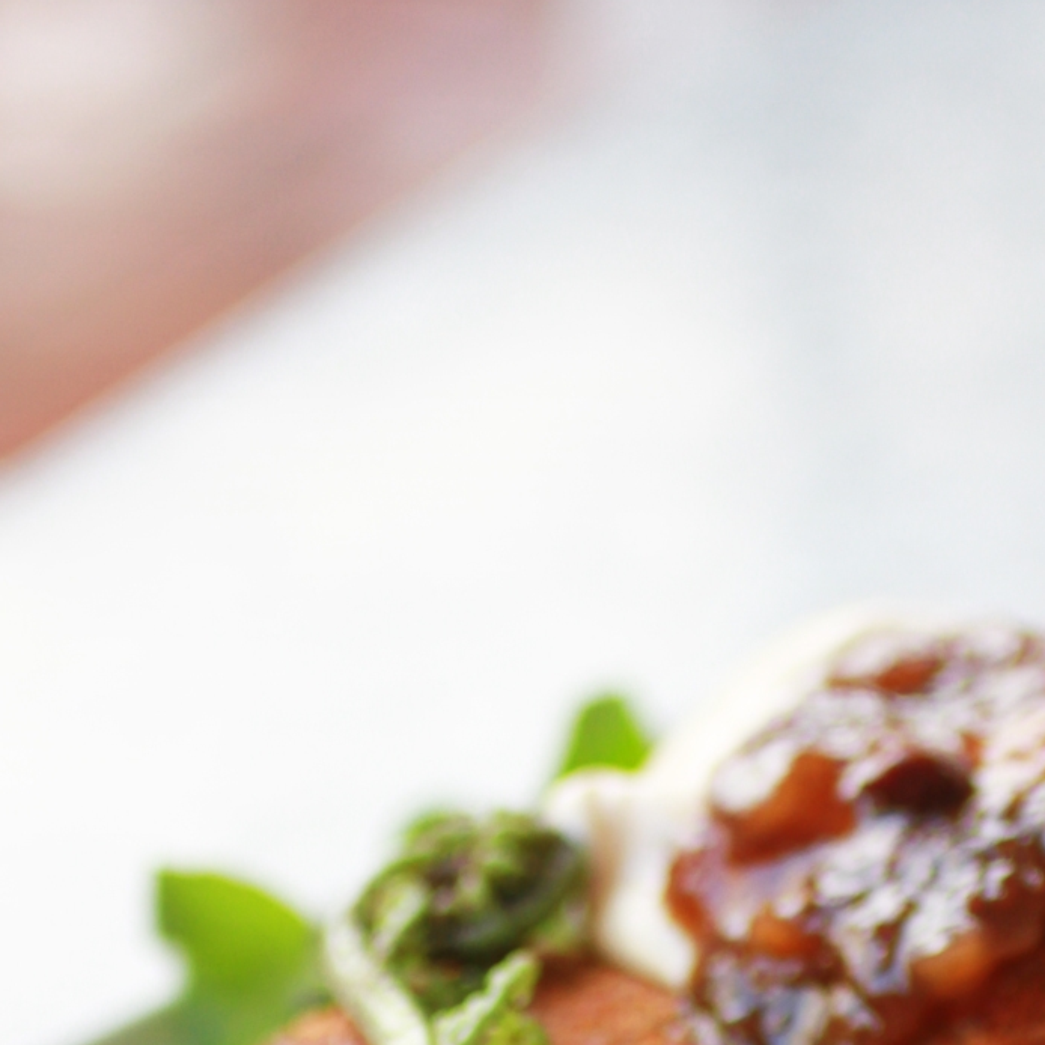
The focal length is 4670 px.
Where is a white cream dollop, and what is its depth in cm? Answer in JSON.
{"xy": [682, 782], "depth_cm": 42.3}
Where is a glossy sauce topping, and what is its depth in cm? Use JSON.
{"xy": [947, 836], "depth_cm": 38.8}
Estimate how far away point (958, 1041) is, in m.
0.381
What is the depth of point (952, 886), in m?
0.384
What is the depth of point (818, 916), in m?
0.388
